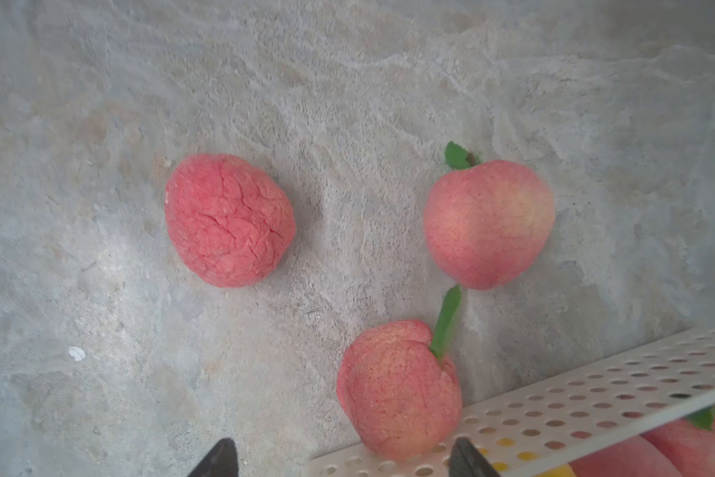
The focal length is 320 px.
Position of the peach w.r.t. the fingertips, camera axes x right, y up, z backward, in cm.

(2.6, -0.5, -5.8)

